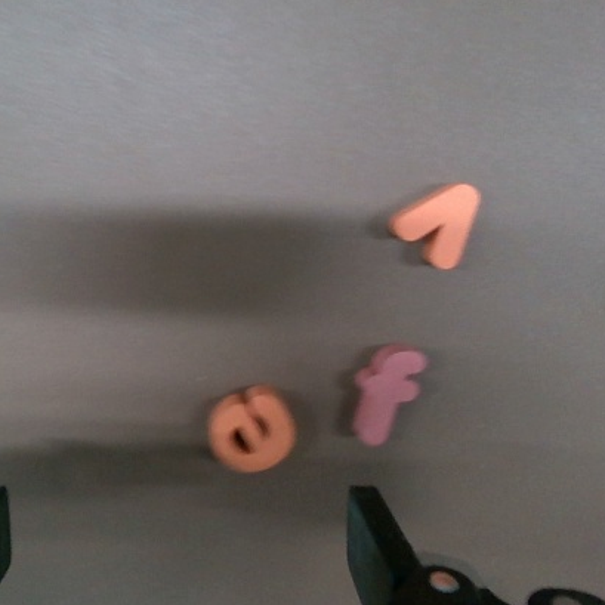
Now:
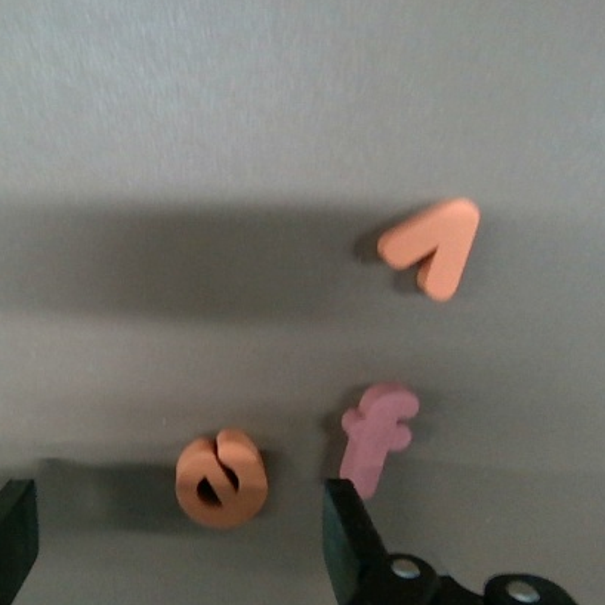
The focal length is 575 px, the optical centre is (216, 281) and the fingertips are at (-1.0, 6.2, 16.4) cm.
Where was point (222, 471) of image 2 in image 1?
[252, 422]
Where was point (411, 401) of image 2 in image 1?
[419, 359]
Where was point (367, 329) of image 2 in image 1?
[380, 296]
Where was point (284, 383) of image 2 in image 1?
[306, 344]
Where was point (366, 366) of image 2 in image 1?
[378, 328]
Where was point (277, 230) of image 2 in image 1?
[301, 210]
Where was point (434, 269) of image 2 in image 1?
[438, 244]
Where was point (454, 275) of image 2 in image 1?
[456, 250]
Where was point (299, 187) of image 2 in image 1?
[321, 173]
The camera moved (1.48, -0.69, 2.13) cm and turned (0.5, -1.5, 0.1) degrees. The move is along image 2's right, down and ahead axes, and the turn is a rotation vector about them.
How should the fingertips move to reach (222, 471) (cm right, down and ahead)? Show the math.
Same point in image 1: (252, 422)
Lens distortion: small
Corrected for the turn = (252, 422) rotated by (-0.5, 1.5, -0.1) degrees = (267, 428)
Disparity in x = 267 - 222 = 45 px
Pixels from centre = 267 - 216 = 51 px
Depth = (focal length * move right - pixels from centre * move ahead) / disparity = (575 * 1.48 - 51 * 2.13) / 45 = (851 - 108.63) / 45 = 742.37 / 45 = 16.5 cm
Right of the camera = (x - centre x) * depth / focal length = (222 - 216) * 16.5 / 575 = 0.2 cm
Down from the camera = (y - centre y) * depth / focal length = (471 - 281) * 16.5 / 575 = 5.5 cm
Offset = (right, down, depth) - fingertips = (0.2, 5.5, 16.5) - (-1.0, 6.2, 16.4) = (1.2, -0.7, 0.1) cm
Would the fingertips close on that exact spot? yes
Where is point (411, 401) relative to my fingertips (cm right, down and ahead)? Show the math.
Same point in image 1: (419, 359)
Lens distortion: small
Corrected for the turn = (419, 359) rotated by (-0.5, 1.5, -0.1) degrees = (436, 365)
Disparity in y = 365 - 401 = -36 px
Pixels from centre = 365 - 281 = 84 px
Depth = (focal length * move down - pixels from centre * move ahead) / disparity = (575 * (-0.69) - 84 * 2.13) / (-36) = (-396.75 - 178.92) / (-36) = -575.67 / (-36) = 16.0 cm
Right of the camera = (x - centre x) * depth / focal length = (411 - 216) * 16.0 / 575 = 5.4 cm
Down from the camera = (y - centre y) * depth / focal length = (401 - 281) * 16.0 / 575 = 3.3 cm
Offset = (right, down, depth) - fingertips = (5.4, 3.3, 16.0) - (-1.0, 6.2, 16.4) = (6.4, -2.9, -0.4) cm
Would the fingertips close on that exact spot? no
